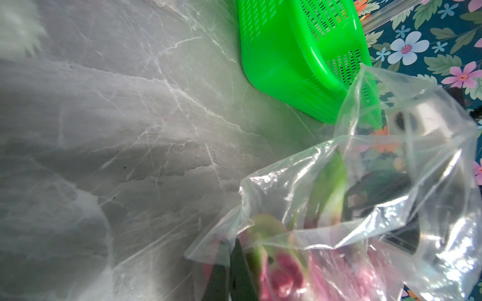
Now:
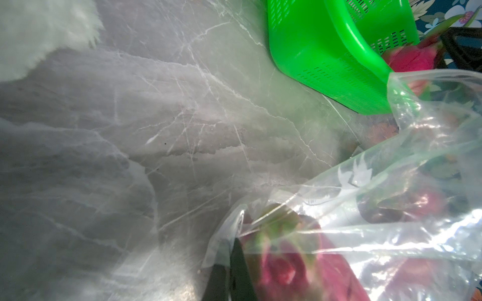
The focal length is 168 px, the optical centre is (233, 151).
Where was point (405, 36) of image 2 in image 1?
[359, 57]
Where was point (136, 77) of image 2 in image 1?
[90, 92]
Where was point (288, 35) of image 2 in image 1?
[260, 55]
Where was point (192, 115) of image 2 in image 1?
[158, 134]
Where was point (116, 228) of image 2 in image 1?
[56, 275]
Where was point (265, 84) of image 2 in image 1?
[238, 100]
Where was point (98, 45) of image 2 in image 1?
[39, 53]
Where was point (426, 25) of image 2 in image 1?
[377, 53]
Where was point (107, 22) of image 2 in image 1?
[53, 28]
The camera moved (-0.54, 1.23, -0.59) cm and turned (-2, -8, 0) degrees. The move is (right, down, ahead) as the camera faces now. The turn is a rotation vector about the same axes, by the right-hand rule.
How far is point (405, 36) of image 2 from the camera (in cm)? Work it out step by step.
Same point in image 1: (359, 57)
Lens distortion: small, but non-square pixels can throw off triangulation
Depth ≈ 36.3 cm
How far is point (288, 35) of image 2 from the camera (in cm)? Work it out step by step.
Same point in image 1: (260, 55)
Lens distortion: small, but non-square pixels can throw off triangulation
Depth ≈ 19.1 cm
